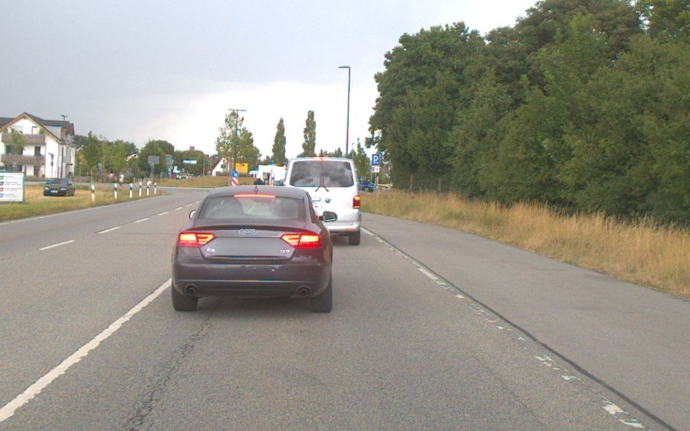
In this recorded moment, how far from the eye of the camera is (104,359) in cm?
765

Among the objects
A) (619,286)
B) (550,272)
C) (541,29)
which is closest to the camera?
(619,286)

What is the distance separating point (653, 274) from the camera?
16589 mm

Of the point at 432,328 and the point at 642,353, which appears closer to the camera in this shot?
the point at 642,353

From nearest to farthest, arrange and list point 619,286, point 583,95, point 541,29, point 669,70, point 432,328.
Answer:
point 432,328, point 619,286, point 669,70, point 583,95, point 541,29

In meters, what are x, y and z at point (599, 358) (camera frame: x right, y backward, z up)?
(2.25, -8.20, -1.20)

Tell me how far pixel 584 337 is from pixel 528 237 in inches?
643

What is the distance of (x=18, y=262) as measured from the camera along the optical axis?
52.9 feet

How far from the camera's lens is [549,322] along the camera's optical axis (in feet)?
33.5

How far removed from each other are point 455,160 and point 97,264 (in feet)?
115

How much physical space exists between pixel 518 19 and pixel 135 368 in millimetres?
59056

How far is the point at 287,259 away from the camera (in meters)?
9.61

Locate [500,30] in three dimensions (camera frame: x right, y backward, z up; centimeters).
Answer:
(968, -5659, 1093)

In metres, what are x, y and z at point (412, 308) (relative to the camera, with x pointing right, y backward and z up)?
(0.80, -11.00, -1.06)

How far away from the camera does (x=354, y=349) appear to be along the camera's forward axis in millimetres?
8260

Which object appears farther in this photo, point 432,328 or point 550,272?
point 550,272

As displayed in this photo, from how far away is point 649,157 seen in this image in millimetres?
28957

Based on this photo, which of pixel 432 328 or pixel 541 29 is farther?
pixel 541 29

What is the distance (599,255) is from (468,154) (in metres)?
26.6

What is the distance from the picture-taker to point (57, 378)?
7007 millimetres

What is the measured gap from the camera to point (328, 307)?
33.6 ft

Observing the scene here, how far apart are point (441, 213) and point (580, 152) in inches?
317

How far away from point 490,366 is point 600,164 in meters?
24.6
